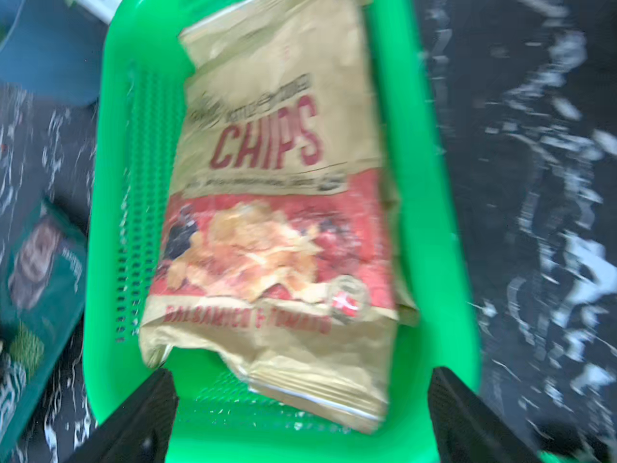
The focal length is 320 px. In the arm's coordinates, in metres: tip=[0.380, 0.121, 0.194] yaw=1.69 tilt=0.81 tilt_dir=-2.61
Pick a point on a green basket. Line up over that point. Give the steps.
Green basket: pixel (420, 155)
Going straight down, the gripper lands at: (378, 334)
Gap right in the image ≈ 0.034 m
Gap up in the image ≈ 0.094 m
Image right, in the arm's axes = (cos(yaw), sin(yaw)) = (cos(1.69), sin(1.69)) = (-0.119, 0.993)
Image up, in the arm's axes = (-sin(yaw), cos(yaw)) = (-0.993, -0.119)
Move = gap right × image right + gap up × image up = 0.034 × (-0.119, 0.993) + 0.094 × (-0.993, -0.119) = (-0.097, 0.023) m
New position = tip + move = (0.380, 0.121) + (-0.097, 0.023) = (0.283, 0.144) m
Length of the move = √((-0.097)² + 0.023²) = 0.100 m
Already lined up (within 0.02 m)? 0.100 ≥ 0.02, so no
